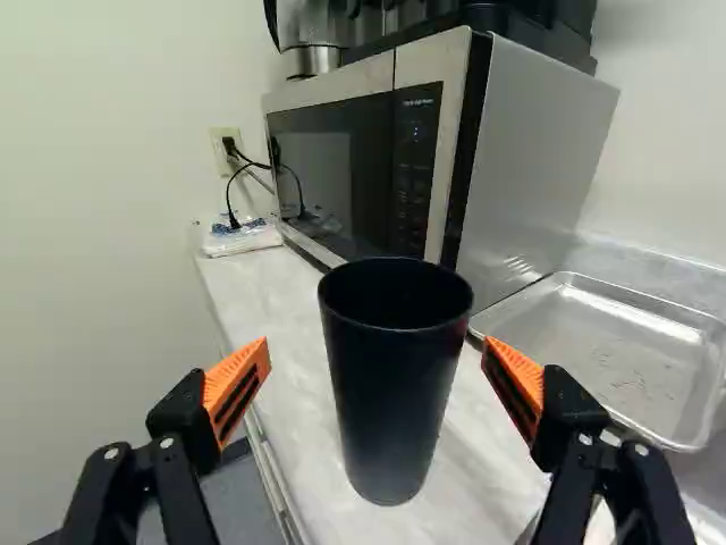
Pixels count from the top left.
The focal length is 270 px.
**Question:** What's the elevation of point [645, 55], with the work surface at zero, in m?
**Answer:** 0.37 m.

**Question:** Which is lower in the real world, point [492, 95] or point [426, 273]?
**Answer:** Point [426, 273].

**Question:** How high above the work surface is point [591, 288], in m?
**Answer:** 0.00 m.

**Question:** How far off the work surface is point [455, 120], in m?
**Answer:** 0.26 m.

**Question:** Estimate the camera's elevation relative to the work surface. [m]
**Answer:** 0.24 m.

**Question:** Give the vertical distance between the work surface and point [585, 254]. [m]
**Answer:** 0.05 m.

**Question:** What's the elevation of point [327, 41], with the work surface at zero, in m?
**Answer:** 0.40 m.

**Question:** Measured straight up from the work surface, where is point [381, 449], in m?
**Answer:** 0.08 m.

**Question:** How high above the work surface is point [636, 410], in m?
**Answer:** 0.00 m.

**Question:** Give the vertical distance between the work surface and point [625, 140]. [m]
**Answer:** 0.24 m.

